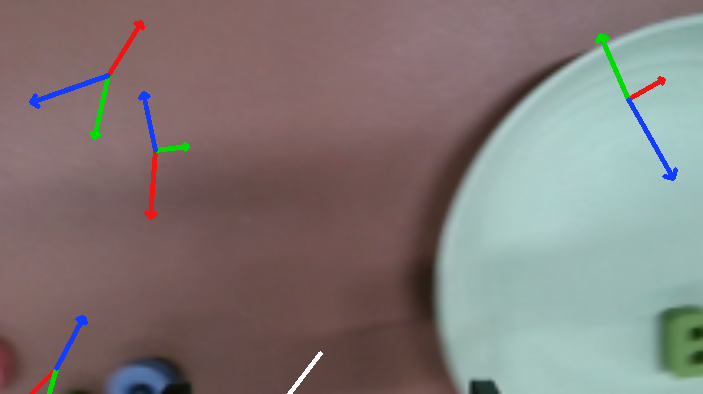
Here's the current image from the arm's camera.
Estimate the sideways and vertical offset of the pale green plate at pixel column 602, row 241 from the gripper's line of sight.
11.5 centimeters to the right / 4.5 centimeters up
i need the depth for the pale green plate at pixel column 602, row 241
Approx. 20.3 centimeters
